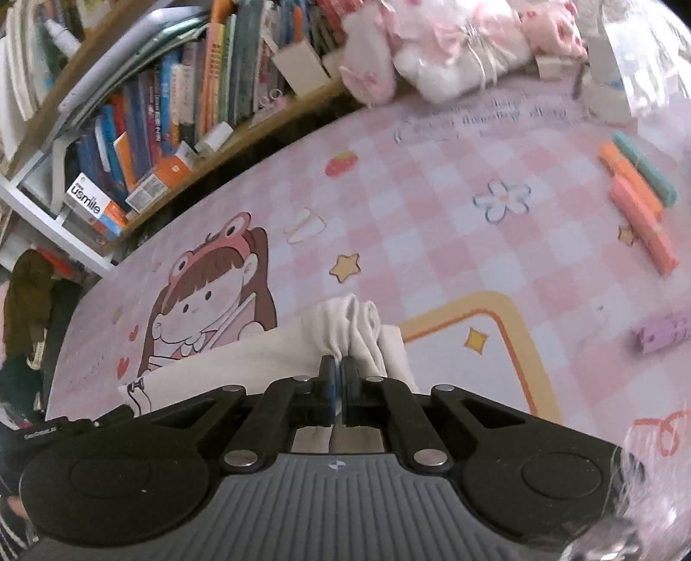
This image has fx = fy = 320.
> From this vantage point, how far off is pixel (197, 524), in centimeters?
3.6
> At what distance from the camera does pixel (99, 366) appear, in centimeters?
37.6
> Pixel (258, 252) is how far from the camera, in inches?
12.0
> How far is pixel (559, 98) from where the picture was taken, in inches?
8.7
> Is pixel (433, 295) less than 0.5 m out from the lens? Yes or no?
yes
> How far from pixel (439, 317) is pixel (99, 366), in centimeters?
46.8
